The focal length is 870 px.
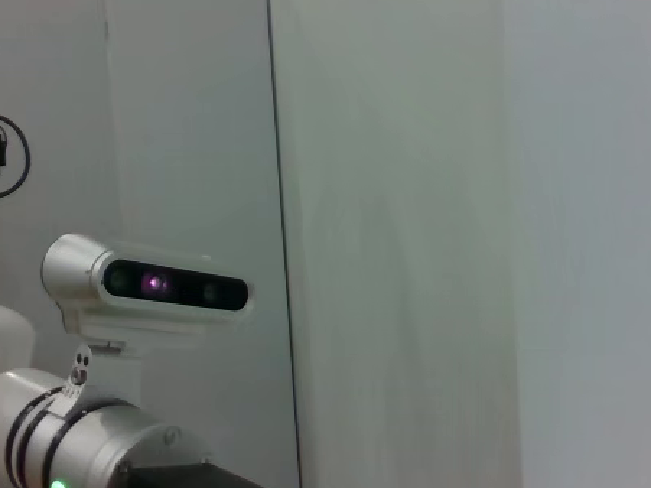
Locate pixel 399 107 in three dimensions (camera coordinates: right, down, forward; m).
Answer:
(0.112, -0.207, 1.327)

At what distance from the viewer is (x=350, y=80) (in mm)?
1517

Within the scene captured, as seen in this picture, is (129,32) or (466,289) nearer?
(466,289)

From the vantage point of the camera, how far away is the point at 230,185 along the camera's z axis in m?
1.917

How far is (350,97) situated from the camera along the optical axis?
152.4 centimetres

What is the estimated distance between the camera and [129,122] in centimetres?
184.6

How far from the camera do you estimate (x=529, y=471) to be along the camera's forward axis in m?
0.845

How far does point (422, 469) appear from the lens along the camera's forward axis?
1343 millimetres

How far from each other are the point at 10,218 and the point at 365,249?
2.462 feet

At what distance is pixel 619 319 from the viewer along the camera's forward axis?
68.4 cm

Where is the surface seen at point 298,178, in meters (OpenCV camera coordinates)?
(-0.058, -0.139, 1.858)

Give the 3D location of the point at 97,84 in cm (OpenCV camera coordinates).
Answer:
(-46.3, -32.4, 181.9)

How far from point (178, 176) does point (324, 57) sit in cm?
44.9

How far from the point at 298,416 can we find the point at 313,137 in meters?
0.666

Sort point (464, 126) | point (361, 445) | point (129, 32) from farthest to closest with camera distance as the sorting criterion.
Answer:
point (129, 32), point (361, 445), point (464, 126)

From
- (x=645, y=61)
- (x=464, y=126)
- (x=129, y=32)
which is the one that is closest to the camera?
(x=645, y=61)

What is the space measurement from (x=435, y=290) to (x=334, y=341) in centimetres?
50.5

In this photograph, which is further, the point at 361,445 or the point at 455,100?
the point at 361,445

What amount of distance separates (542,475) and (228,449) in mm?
1266

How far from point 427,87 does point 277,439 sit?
1056 millimetres

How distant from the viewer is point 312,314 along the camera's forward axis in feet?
6.069

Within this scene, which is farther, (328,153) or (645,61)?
(328,153)

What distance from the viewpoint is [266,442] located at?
200.1cm
